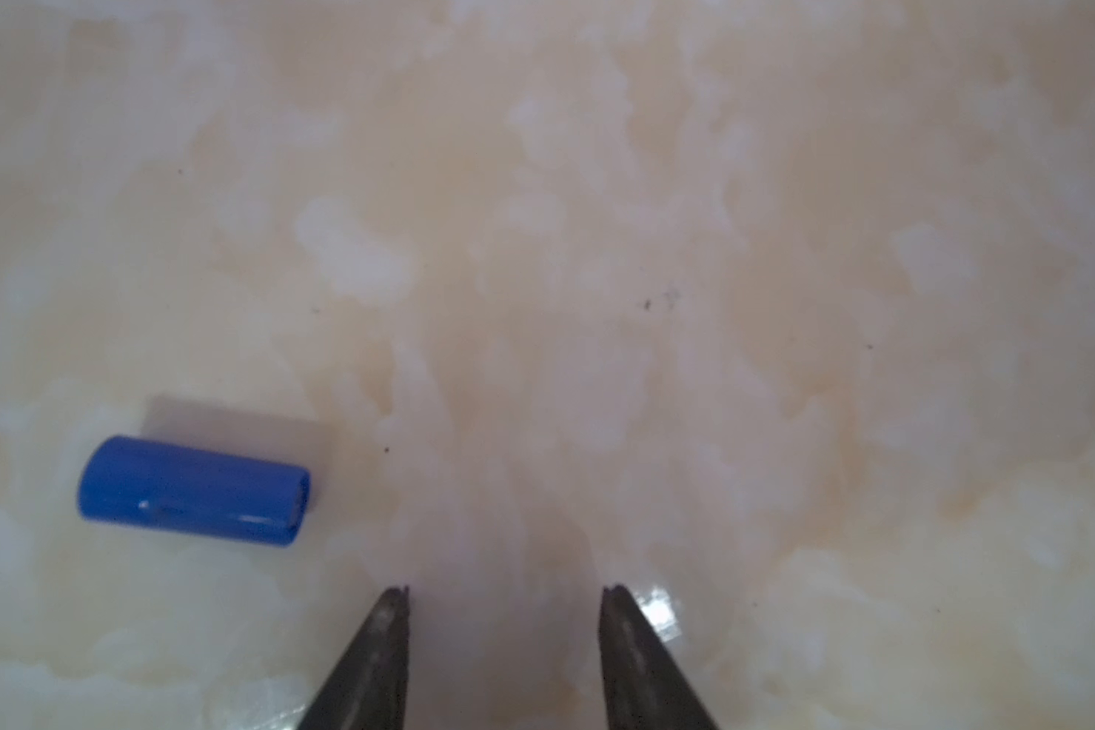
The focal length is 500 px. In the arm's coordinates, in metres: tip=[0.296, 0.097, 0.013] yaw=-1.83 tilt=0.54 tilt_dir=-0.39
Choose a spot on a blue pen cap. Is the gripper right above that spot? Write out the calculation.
Blue pen cap: at (150, 483)
Where the gripper would land: (496, 602)
Error right in the picture ≈ -0.061 m
Error up in the picture ≈ 0.025 m
Picture right, in the arm's axes = (cos(yaw), sin(yaw)) = (cos(-1.83), sin(-1.83)) = (-0.256, -0.967)
Picture up, in the arm's axes = (-sin(yaw), cos(yaw)) = (0.967, -0.256)
Move = error right · picture right + error up · picture up = -0.061 · (-0.256, -0.967) + 0.025 · (0.967, -0.256) = (0.040, 0.053) m
New position = tip + move = (0.296, 0.097) + (0.040, 0.053) = (0.336, 0.150) m
Distance to move = √(0.040² + 0.053²) = 0.066 m
Lined up (within 0.02 m)? 0.066 ≥ 0.02, so no
